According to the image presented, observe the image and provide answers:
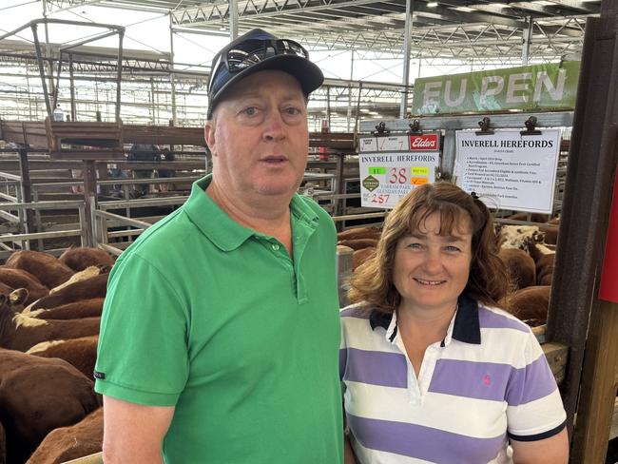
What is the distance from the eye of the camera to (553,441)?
1427 mm

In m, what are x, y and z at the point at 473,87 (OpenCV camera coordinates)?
(0.73, -0.65, 2.26)

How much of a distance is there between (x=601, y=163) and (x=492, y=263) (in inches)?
19.4

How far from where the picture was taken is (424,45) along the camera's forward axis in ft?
76.4

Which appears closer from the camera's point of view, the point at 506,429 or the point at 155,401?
the point at 155,401

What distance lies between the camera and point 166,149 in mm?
11656

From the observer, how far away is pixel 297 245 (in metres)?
1.35

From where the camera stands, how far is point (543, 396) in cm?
141

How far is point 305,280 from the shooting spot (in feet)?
4.30

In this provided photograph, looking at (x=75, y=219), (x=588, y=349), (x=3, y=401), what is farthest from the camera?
(x=75, y=219)

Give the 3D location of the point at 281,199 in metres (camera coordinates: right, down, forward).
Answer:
(-0.07, -0.08, 1.28)

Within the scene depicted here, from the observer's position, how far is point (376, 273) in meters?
1.64

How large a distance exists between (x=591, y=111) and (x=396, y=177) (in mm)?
919

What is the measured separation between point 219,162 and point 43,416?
238 centimetres

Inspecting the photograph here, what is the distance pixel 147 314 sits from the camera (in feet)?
3.29

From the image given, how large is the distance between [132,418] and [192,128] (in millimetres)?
7050

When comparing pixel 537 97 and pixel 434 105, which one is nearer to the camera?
pixel 537 97

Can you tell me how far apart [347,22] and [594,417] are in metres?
17.6

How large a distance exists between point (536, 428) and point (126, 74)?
61.8 ft

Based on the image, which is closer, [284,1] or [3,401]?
[3,401]

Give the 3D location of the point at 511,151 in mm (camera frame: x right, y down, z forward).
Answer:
(807, -320, 2018)

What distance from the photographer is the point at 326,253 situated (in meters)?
1.51

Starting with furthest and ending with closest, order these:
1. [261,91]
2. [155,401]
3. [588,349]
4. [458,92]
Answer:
[458,92], [588,349], [261,91], [155,401]
